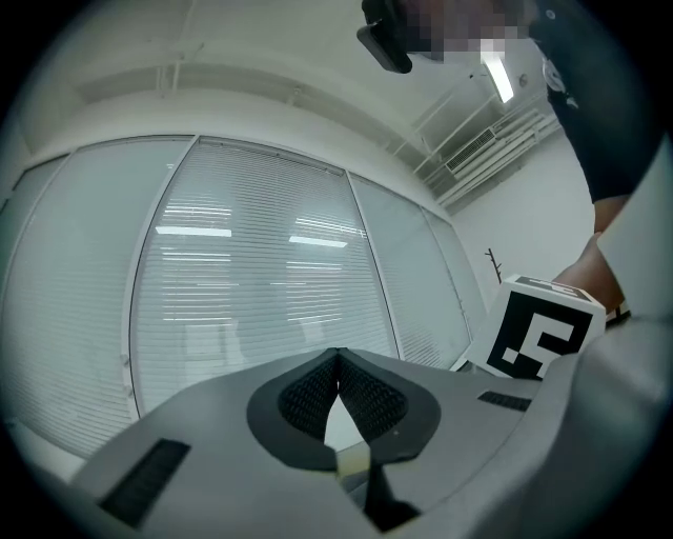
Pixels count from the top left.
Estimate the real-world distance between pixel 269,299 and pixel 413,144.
That's roughly 264.1 centimetres.

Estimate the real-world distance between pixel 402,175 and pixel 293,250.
That's roughly 184.3 centimetres.

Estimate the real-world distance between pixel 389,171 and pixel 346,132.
That's roughly 71.3 centimetres.

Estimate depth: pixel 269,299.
I'd estimate 54.3 centimetres.

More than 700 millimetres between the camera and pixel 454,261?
yes

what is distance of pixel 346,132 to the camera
Maybe 153.5 centimetres.

